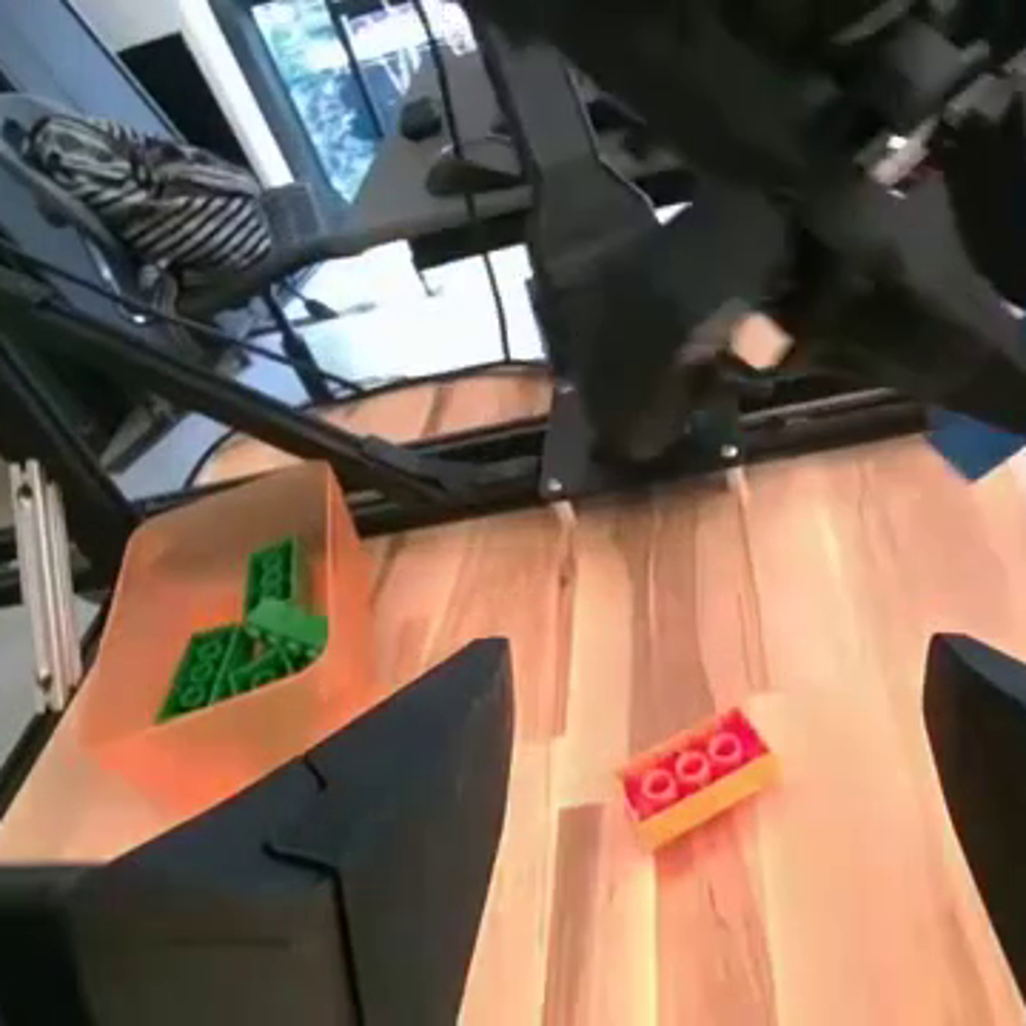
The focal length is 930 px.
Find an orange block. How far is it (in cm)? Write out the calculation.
Pixel: (702, 770)
Edge pixels: (632, 808), (762, 743)
Span in the image = √((762 - 632)² + (808 - 743)²) = 145 px
True span ≈ 6.1 cm
Depth = focal length × true span / span in the image = 930 × 6.1 / 145 = 39.1 cm
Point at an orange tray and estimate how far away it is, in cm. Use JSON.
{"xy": [189, 759], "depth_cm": 43.5}
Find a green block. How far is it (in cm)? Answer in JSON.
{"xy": [272, 571], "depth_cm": 56.1}
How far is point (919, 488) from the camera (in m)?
0.519
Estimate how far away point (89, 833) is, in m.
0.467
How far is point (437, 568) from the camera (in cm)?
56.6
